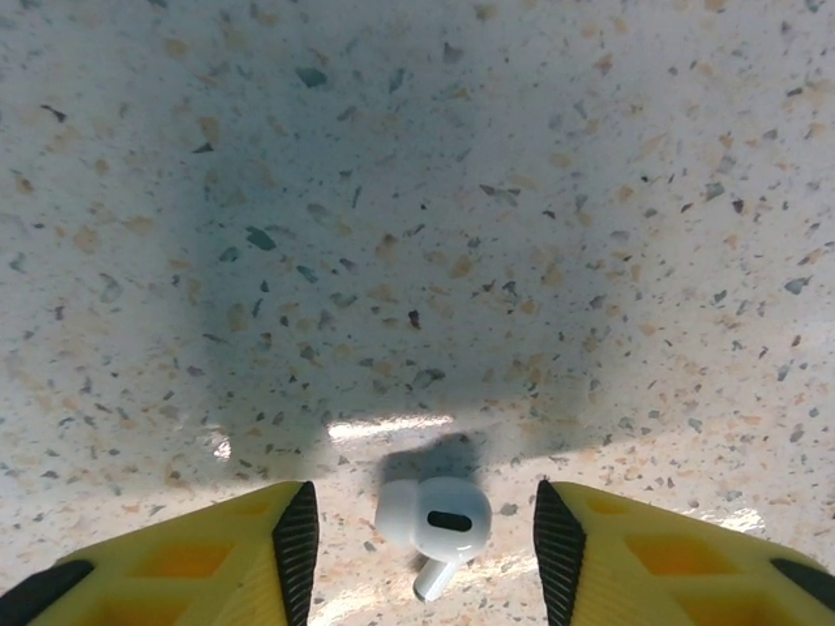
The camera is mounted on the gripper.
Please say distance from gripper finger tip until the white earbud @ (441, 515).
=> 0.5 centimeters
